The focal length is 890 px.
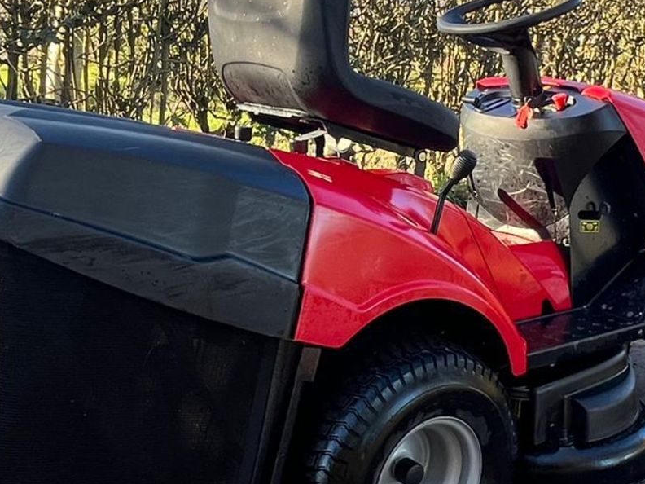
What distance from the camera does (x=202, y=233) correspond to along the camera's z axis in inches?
69.3

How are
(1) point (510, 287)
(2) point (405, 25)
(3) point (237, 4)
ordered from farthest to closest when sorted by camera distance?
(2) point (405, 25) → (1) point (510, 287) → (3) point (237, 4)

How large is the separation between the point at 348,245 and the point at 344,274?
64 mm

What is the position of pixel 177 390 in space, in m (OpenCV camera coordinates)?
(-0.28, 0.29, 1.81)

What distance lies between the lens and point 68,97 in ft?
17.9

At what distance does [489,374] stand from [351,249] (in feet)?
1.80

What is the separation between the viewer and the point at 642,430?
99.8 inches

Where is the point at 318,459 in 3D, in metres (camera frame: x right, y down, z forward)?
(0.00, 0.47, 1.97)

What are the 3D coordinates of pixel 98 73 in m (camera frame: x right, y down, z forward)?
(-1.34, -1.03, 5.58)

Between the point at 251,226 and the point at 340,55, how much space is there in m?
0.48

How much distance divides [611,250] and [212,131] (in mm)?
4105

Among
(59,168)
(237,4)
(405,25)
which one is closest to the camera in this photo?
(59,168)

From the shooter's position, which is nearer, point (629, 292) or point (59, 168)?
point (59, 168)

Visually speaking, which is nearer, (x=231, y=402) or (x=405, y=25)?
(x=231, y=402)

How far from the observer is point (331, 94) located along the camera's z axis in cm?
202

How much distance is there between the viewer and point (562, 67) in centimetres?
802

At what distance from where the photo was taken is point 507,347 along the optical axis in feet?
7.58

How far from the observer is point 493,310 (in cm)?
224

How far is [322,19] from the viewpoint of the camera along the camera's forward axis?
1.98m

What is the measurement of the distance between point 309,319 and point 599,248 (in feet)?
4.74

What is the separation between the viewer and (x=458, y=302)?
217cm

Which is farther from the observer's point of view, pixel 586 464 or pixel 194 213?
pixel 586 464

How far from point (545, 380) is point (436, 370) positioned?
59 centimetres
